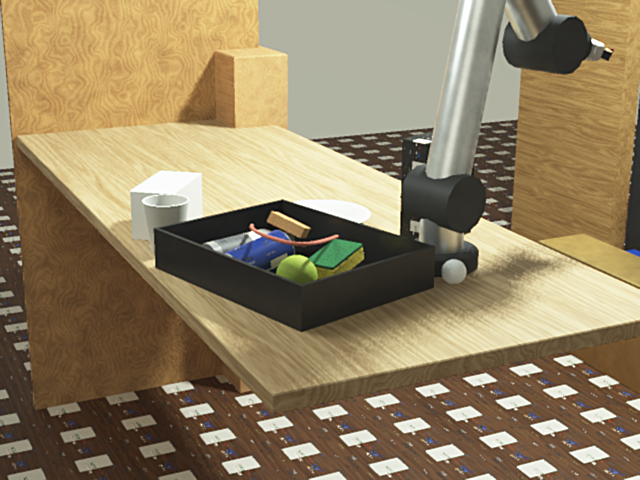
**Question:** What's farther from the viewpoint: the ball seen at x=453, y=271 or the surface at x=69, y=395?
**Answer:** The surface at x=69, y=395

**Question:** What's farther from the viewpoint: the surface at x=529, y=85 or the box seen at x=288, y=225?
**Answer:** The surface at x=529, y=85

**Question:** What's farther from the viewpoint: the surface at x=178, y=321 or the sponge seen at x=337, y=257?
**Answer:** The surface at x=178, y=321

